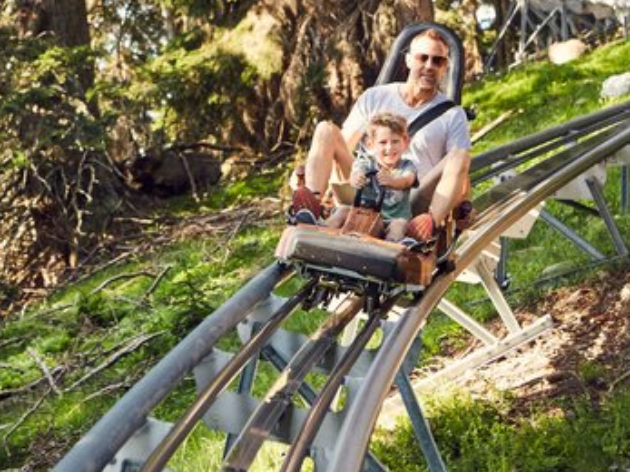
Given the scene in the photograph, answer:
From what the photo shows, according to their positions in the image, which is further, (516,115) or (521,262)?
(516,115)

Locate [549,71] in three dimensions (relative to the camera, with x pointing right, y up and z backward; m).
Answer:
(3.52, 2.49, -19.05)

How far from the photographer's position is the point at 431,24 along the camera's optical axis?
25.9 feet

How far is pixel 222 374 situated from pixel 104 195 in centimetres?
1071

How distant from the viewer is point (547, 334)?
7867mm

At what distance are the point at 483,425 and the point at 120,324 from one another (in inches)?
187

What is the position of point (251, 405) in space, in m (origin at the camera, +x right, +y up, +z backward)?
(-0.26, -0.69, -5.09)

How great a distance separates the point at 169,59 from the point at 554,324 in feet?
34.1

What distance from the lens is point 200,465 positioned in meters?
6.80

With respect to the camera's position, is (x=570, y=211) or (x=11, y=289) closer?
(x=570, y=211)

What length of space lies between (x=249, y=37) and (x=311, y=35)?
0.95 m

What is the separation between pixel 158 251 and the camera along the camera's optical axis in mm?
14021

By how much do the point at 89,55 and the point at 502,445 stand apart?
9343 mm

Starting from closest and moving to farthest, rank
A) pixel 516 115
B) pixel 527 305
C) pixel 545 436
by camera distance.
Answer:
1. pixel 545 436
2. pixel 527 305
3. pixel 516 115

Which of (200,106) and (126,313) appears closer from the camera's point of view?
(126,313)

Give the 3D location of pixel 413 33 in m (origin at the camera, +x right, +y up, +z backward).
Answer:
(0.63, 1.31, -8.04)

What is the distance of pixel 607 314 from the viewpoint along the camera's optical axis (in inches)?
313

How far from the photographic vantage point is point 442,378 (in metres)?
7.54

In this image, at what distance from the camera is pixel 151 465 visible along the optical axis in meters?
3.95

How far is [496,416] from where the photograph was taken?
662 centimetres

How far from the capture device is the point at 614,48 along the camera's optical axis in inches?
768

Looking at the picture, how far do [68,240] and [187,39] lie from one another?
4.40 meters

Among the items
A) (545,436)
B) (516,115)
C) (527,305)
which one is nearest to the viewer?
(545,436)
